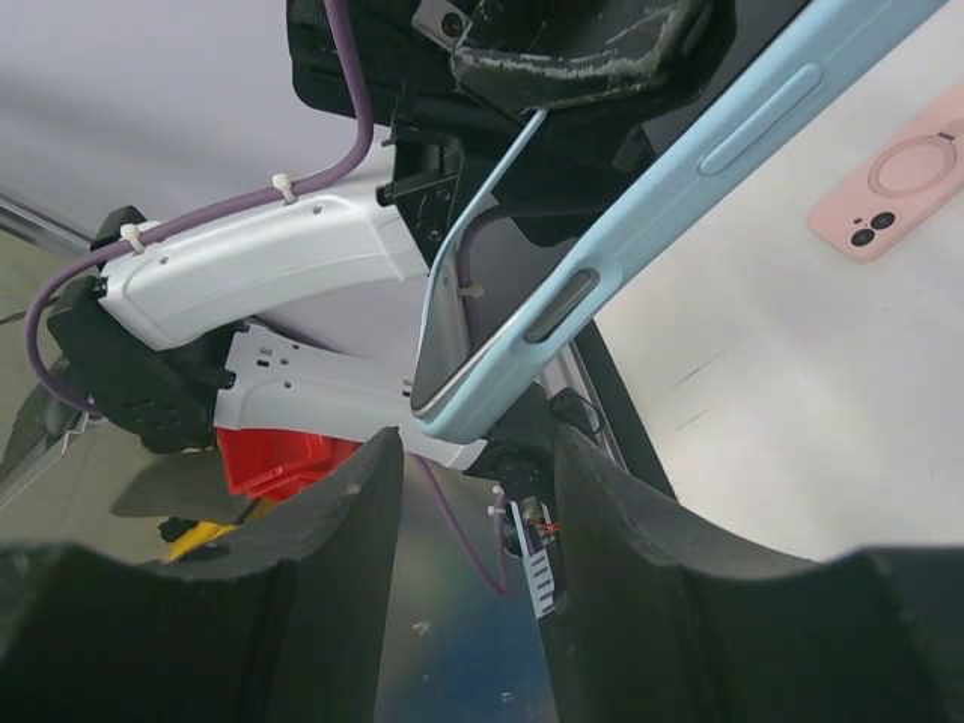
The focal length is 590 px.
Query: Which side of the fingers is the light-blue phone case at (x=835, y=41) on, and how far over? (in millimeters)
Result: 43 mm to the right
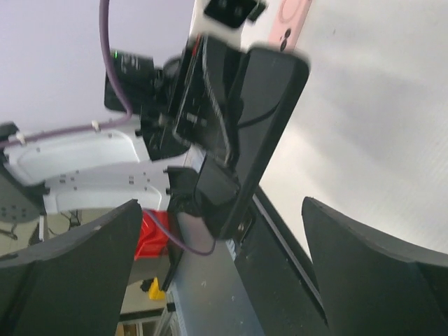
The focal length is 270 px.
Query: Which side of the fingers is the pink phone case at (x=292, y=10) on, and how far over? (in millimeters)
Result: 113 mm to the right
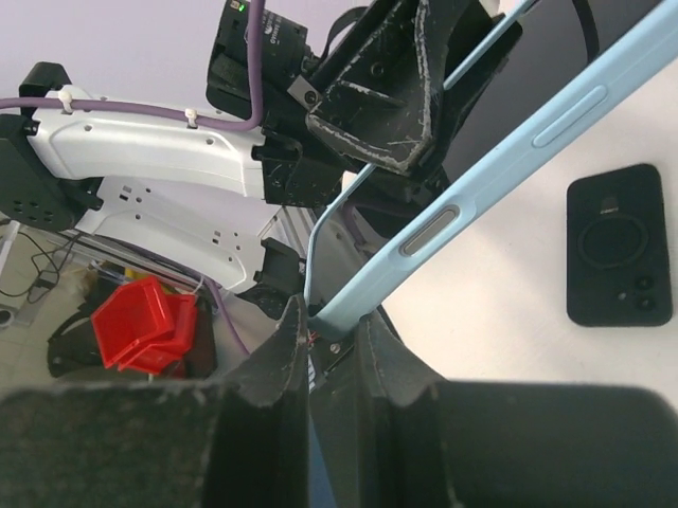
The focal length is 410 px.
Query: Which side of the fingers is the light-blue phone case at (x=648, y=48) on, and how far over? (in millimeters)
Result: 68 mm to the right
